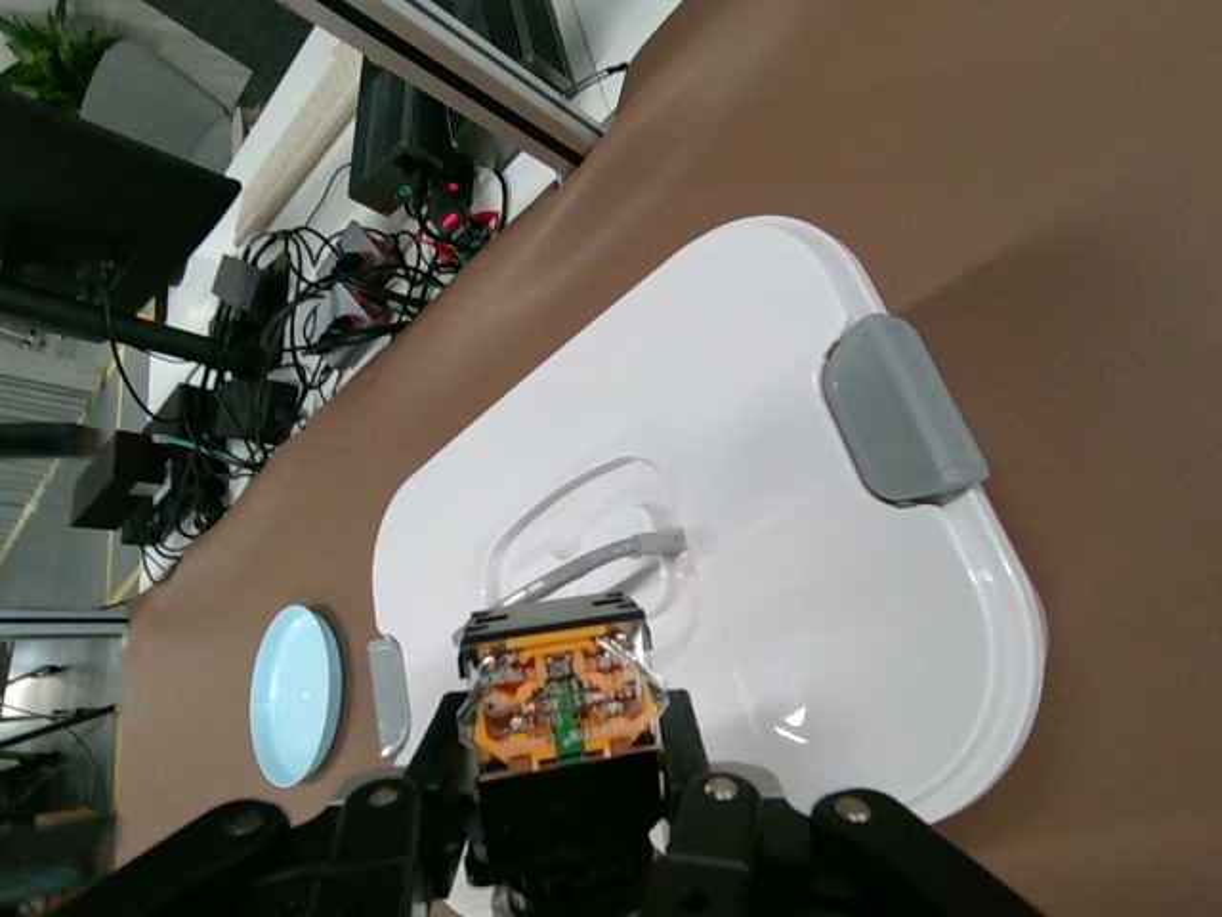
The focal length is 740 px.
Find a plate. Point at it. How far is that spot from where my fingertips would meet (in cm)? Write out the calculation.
Where the fingertips would meet: at (566, 730), depth ≈ 16.4 cm
Plate: at (298, 669), depth ≈ 80.2 cm
Forward = object depth - fingertip depth = 80.2 - 16.4 = 63.8 cm
Right of the fingertips ≈ -33.5 cm
Down from the fingertips ≈ 16.7 cm
Straight-line distance = sqrt(forward^2 + right^2 + down^2) = sqrt(63.8^2 + (-33.5)^2 + 16.7^2) = 74.0 cm
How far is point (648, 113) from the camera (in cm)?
55.8
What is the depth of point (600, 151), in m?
0.575
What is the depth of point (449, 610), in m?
0.388
